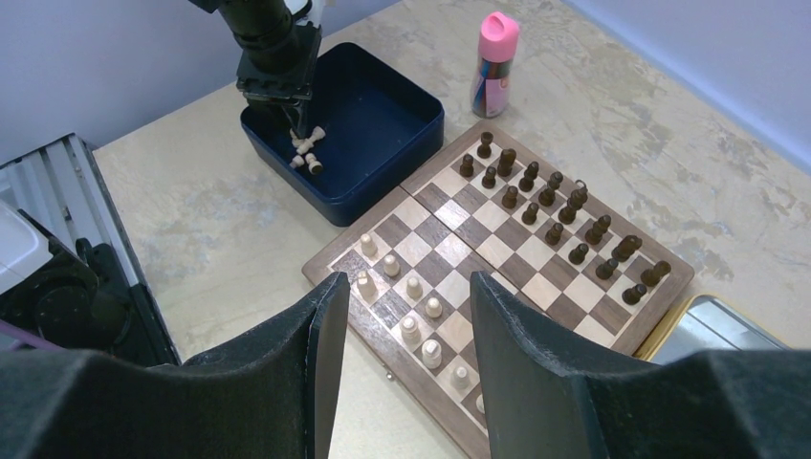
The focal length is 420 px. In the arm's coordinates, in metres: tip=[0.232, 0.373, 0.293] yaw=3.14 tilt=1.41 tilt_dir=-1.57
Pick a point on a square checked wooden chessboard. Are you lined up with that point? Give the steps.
Square checked wooden chessboard: pixel (440, 224)
Spot straight below the gripper: (425, 391)
Gap right in the picture ≈ 0.020 m
Gap up in the picture ≈ 0.171 m
Picture right, in the arm's axes = (cos(yaw), sin(yaw)) = (cos(3.14), sin(3.14)) = (-1.000, 0.002)
Picture up, in the arm's axes = (-sin(yaw), cos(yaw)) = (-0.002, -1.000)
Move = gap right × picture right + gap up × picture up = 0.020 × (-1.000, 0.002) + 0.171 × (-0.002, -1.000) = (-0.020, -0.171) m
Target = tip + move = (0.232, 0.373) + (-0.020, -0.171) = (0.212, 0.202) m
Length of the move = √((-0.020)² + (-0.171)²) = 0.172 m
Lined up (within 0.02 m)? 0.172 ≥ 0.02, so no
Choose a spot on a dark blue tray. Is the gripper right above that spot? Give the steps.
Dark blue tray: pixel (381, 119)
Spot straight below the gripper: (425, 391)
Gap right in the picture ≈ -0.053 m
Gap up in the picture ≈ 0.344 m
Picture right, in the arm's axes = (cos(yaw), sin(yaw)) = (cos(3.14), sin(3.14)) = (-1.000, 0.002)
Picture up, in the arm's axes = (-sin(yaw), cos(yaw)) = (-0.002, -1.000)
Move = gap right × picture right + gap up × picture up = -0.053 × (-1.000, 0.002) + 0.344 × (-0.002, -1.000) = (0.052, -0.344) m
Target = tip + move = (0.232, 0.373) + (0.052, -0.344) = (0.284, 0.029) m
Length of the move = √(0.052² + (-0.344)²) = 0.348 m
Lined up (within 0.02 m)? 0.348 ≥ 0.02, so no
